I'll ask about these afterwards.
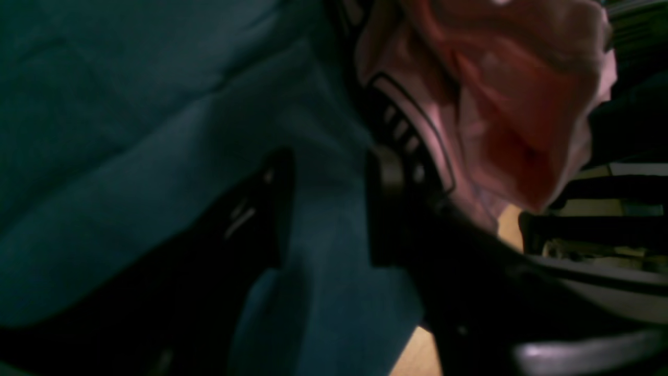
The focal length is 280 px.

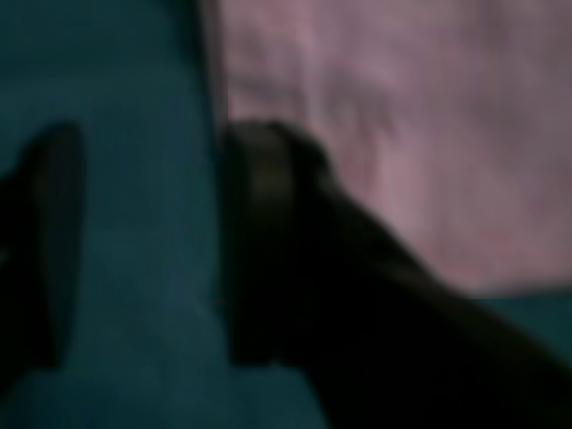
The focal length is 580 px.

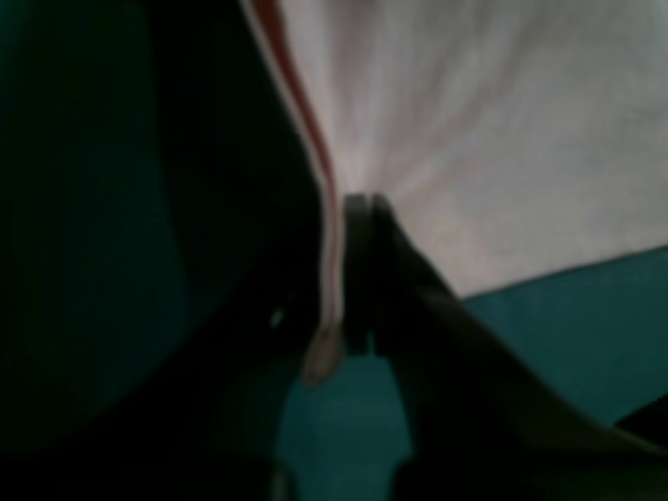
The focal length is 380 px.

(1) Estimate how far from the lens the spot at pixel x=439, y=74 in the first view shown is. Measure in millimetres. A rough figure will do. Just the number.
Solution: 149
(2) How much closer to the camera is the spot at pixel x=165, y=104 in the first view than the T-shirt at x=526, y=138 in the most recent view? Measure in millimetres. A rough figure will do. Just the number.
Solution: 52
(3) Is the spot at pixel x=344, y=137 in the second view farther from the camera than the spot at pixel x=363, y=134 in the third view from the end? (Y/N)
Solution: Y.
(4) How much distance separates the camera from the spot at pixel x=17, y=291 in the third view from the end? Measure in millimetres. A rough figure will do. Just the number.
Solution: 88
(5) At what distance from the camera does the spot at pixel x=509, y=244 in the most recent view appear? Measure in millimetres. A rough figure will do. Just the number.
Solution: 162
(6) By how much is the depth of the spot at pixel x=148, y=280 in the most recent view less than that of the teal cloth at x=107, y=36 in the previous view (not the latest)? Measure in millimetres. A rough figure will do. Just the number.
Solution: 65
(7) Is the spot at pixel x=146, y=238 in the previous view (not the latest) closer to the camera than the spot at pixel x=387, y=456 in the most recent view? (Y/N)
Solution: N.
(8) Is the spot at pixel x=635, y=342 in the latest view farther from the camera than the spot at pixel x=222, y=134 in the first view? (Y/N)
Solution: Y.
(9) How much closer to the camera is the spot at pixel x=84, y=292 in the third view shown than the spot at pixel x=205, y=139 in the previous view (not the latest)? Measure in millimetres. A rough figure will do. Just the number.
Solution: 71
